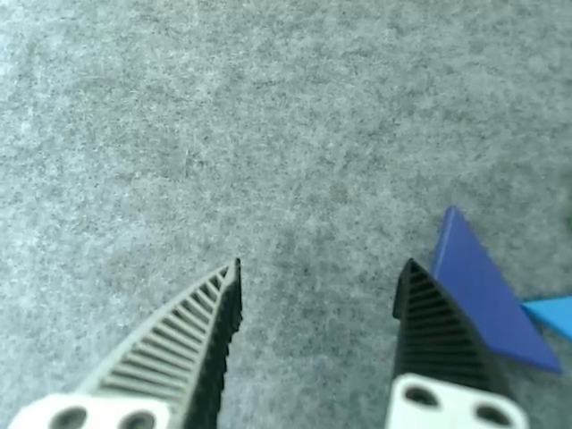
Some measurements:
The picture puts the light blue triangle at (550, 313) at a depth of 13 centimetres.
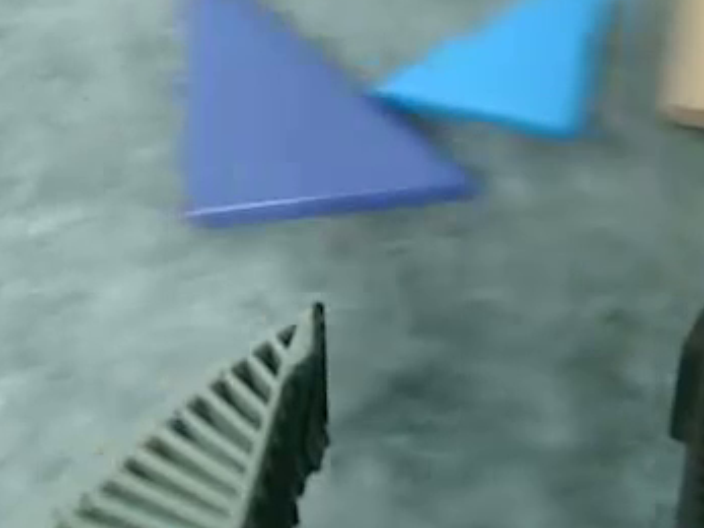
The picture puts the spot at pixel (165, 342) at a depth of 14 centimetres.
